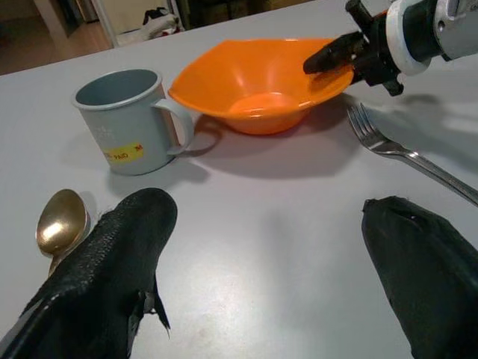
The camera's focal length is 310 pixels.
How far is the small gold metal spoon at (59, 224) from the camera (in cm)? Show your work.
Real span ≈ 4.9 cm
Endpoints: (38, 247), (82, 201)
Span in the image = √((82 − 38)² + (247 − 201)²) = 64 px
Distance from the camera = focal length × real span / span in the image = 310 × 4.9 / 64 = 23.7 cm
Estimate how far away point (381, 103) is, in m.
0.34
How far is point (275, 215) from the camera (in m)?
0.24
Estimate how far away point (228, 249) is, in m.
0.23
